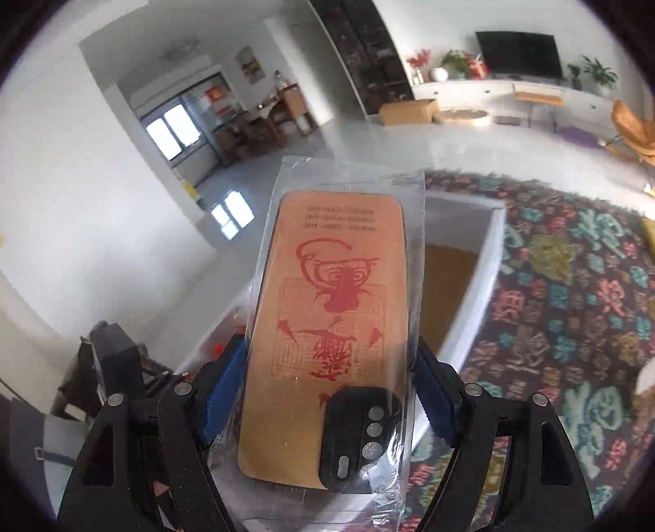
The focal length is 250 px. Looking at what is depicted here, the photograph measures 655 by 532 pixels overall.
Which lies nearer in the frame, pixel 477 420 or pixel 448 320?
pixel 477 420

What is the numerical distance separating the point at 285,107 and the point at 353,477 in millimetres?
4300

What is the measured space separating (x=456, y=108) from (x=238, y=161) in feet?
12.846

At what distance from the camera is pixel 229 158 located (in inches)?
175.96

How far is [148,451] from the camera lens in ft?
0.345

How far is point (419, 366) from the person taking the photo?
0.092 meters

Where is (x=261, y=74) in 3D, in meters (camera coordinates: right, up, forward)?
(-1.130, 3.575, 3.466)

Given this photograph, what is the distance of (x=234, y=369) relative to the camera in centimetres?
8.8

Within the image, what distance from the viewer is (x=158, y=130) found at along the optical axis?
3579 millimetres

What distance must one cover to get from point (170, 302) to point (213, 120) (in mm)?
4259

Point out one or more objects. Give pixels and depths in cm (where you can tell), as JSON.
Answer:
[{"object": "clear plastic sleeve", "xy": [328, 327]}, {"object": "white-walled box", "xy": [487, 249], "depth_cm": 24.4}, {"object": "patterned blanket", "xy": [573, 306]}]

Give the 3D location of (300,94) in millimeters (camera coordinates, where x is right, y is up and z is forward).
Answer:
(-373, 2822, 3314)

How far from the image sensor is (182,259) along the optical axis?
5.988 feet

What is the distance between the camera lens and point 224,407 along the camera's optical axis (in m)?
0.077

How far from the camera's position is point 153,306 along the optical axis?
1.727m

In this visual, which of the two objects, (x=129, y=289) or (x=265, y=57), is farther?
(x=265, y=57)

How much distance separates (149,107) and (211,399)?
546.3cm

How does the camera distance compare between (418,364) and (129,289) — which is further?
(129,289)
